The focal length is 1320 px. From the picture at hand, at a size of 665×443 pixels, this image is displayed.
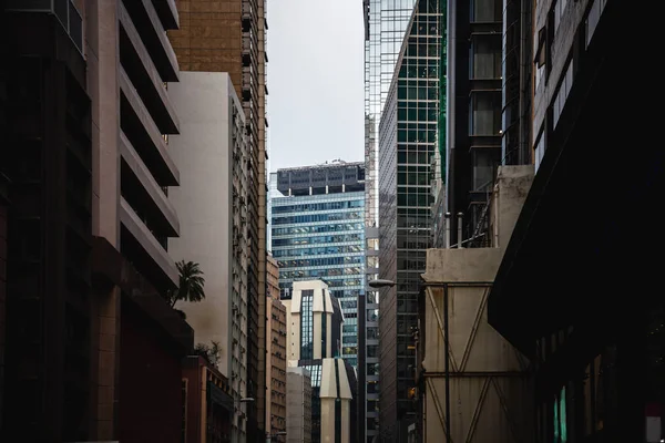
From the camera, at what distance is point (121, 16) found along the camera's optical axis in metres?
53.9

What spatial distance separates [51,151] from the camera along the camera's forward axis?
42062mm

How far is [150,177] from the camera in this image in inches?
2496

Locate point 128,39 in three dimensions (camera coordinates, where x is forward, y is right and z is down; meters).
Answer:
(56.50, -8.74, -7.79)

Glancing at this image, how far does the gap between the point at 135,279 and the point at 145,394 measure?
353 inches

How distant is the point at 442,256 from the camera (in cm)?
5562

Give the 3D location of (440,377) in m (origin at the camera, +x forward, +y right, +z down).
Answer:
(55.72, 4.55, 6.56)

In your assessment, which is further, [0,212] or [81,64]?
[81,64]

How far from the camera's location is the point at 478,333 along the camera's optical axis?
5488cm

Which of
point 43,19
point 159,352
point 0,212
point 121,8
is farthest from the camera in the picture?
point 159,352

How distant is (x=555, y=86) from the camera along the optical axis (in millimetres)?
42875

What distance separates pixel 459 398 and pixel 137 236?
16.2 metres

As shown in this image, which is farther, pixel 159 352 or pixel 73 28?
pixel 159 352

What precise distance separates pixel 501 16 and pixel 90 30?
115 ft

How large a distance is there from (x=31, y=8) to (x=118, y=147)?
35.7ft

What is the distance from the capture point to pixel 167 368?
226 ft

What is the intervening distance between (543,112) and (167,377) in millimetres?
29709

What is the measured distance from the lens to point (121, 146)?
54.4m

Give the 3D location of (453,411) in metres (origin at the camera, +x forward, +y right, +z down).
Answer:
(54.56, 5.01, 7.84)

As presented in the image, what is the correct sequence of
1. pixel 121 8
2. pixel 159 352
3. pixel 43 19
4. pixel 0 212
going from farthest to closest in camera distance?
pixel 159 352 > pixel 121 8 > pixel 43 19 > pixel 0 212

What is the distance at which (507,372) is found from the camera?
5416 centimetres

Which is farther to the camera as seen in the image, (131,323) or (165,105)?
(165,105)

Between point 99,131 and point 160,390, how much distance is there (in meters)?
20.1
